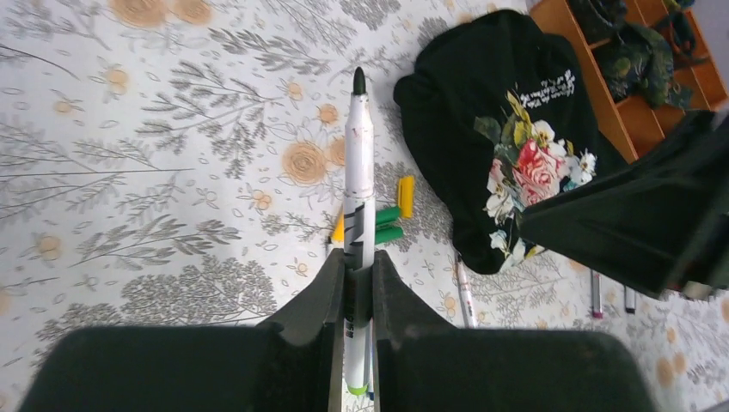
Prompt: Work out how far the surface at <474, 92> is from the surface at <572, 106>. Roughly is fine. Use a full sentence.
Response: In the real scene, the surface at <474, 92> and the surface at <572, 106> are separated by 168 mm, point to point.

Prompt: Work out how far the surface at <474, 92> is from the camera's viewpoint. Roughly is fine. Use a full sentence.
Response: The surface at <474, 92> has a depth from the camera of 367 mm.

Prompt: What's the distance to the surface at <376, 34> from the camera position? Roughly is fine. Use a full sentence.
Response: Looking through the camera, the surface at <376, 34> is about 393 mm away.

